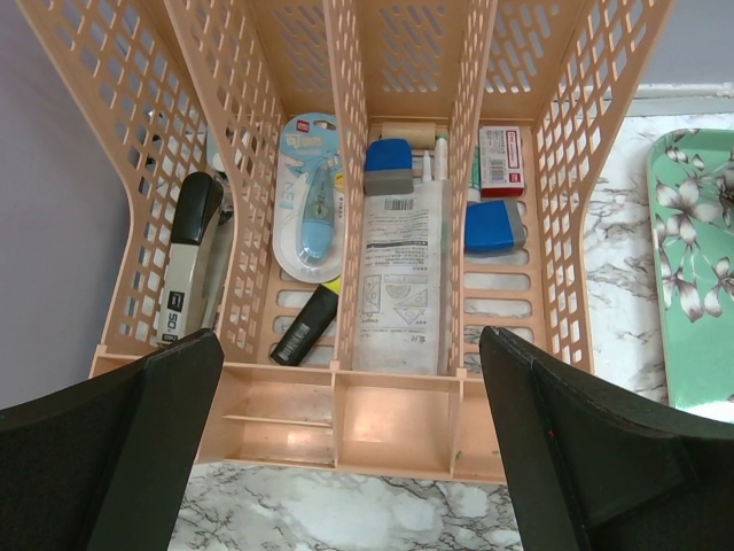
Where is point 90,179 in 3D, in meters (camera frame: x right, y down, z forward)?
(-0.242, -0.088, 0.383)

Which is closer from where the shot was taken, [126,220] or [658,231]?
[658,231]

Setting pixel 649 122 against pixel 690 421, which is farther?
pixel 649 122

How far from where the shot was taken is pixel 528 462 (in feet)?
0.35

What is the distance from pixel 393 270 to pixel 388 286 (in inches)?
0.58

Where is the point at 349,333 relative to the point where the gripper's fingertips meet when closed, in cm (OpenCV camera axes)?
(-1.0, 2.1, 19.9)

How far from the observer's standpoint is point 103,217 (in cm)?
40.2

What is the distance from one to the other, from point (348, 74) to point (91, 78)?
161 millimetres

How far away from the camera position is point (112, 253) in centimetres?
41.6

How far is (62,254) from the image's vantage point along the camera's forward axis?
0.36 meters

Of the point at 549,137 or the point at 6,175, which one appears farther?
the point at 549,137

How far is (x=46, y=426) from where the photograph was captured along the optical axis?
0.231 feet

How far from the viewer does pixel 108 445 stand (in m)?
0.09

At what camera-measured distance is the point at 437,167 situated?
0.42 metres

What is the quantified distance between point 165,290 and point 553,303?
306 mm

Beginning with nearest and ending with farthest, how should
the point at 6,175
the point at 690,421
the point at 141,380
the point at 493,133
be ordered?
1. the point at 690,421
2. the point at 141,380
3. the point at 6,175
4. the point at 493,133

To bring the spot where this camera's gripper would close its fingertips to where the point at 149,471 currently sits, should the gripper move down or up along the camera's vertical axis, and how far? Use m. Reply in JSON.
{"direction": "down", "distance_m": 0.024}

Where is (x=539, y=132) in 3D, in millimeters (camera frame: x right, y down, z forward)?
(152, -135, 405)

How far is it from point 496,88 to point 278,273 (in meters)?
0.25

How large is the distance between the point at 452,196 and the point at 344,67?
142 millimetres

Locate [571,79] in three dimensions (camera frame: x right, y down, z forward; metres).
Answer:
(0.149, -0.150, 0.332)

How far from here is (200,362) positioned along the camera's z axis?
0.430 ft

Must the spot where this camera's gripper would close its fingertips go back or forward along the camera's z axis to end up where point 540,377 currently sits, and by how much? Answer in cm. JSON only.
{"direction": "back", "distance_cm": 4.8}

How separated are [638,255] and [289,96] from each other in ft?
1.12

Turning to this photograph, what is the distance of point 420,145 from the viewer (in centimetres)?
42.6

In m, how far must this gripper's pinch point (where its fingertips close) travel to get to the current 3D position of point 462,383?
0.15

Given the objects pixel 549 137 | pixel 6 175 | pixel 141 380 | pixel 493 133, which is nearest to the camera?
pixel 141 380
